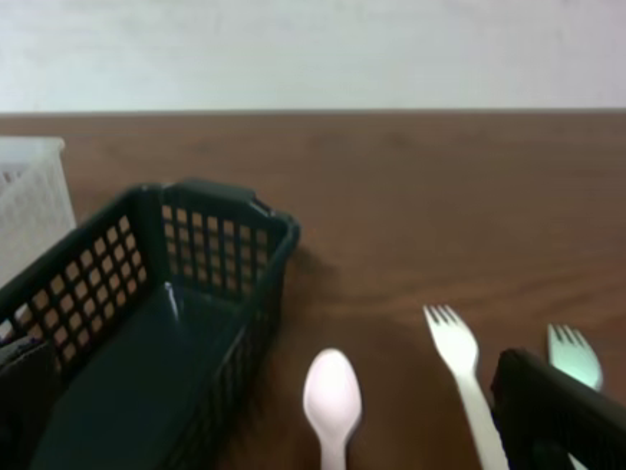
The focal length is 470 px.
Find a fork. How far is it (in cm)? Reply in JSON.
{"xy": [573, 360], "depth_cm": 27.5}
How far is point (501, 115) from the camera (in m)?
0.564
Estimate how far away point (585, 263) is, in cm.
35.5
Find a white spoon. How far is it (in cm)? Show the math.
Position in the image: (330, 384)
Edge pixels: (305, 409), (361, 409)
Span in pixels = 361 - 305 = 56 px
True span ≈ 3.2 cm
Depth = focal length * true span / span in pixels = 470 * 3.2 / 56 = 26.9 cm
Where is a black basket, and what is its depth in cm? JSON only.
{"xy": [187, 237], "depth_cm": 33.6}
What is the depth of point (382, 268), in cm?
36.2
